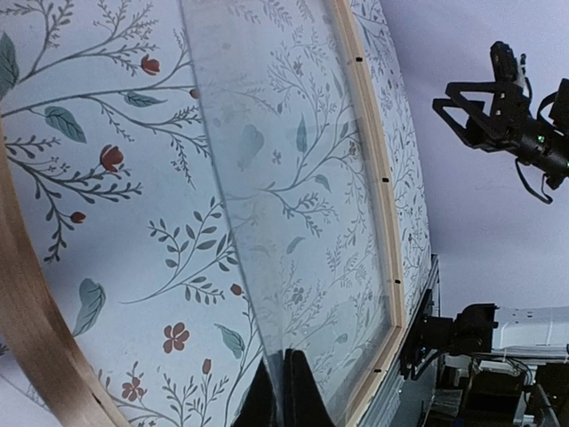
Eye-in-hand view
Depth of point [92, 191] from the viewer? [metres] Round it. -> 0.11 metres
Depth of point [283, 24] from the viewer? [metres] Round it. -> 0.22 metres
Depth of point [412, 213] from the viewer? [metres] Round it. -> 0.47 metres
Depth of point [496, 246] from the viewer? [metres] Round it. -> 0.55 metres
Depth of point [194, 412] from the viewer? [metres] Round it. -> 0.14 metres
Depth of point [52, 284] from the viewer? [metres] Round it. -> 0.10 metres
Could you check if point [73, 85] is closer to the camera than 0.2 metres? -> Yes
